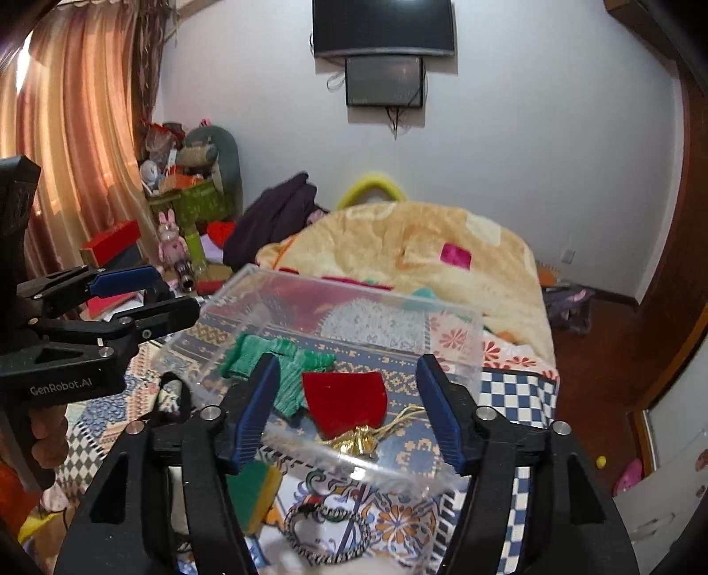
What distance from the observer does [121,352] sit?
89 millimetres

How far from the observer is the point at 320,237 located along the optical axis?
0.793 m

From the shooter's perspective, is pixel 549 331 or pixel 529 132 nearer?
pixel 549 331

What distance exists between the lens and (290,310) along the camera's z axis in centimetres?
31.8

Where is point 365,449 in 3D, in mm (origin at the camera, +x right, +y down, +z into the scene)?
(14, 116, 181)

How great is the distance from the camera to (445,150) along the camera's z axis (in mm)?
1233

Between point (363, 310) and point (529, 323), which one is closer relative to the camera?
point (363, 310)

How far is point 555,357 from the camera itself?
1007 millimetres

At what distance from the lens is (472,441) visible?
0.065m

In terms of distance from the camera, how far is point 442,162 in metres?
1.280

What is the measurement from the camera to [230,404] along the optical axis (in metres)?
0.081

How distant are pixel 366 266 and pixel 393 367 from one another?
450mm

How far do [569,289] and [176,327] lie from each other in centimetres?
154.3

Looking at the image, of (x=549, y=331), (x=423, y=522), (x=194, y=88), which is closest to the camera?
(x=423, y=522)

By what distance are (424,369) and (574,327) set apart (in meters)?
1.565

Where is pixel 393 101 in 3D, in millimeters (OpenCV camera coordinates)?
(231, -949, 1097)

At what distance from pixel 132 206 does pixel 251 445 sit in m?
1.920

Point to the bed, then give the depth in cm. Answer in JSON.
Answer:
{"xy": [513, 389], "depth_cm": 23.3}
